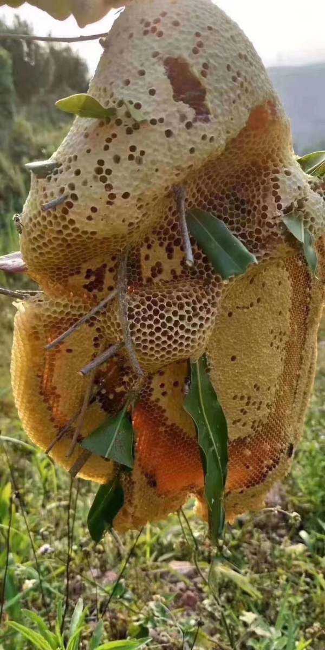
So how far away from us is the tree branch at (184, 225) in this picture?
A: 23.3 inches
B: 14.4 inches
Answer: B
Find the distance between pixel (285, 382) and the camera.
A: 19.8 inches
B: 10.1 inches
Answer: A
Depth of the bare twig at (124, 314) from the viewer?
A: 28.7 inches
B: 14.7 inches
Answer: B
Estimate how far from the lens the green leaf at (210, 441) is.
A: 16.0 inches
B: 51.8 inches
C: 28.8 inches
Answer: A
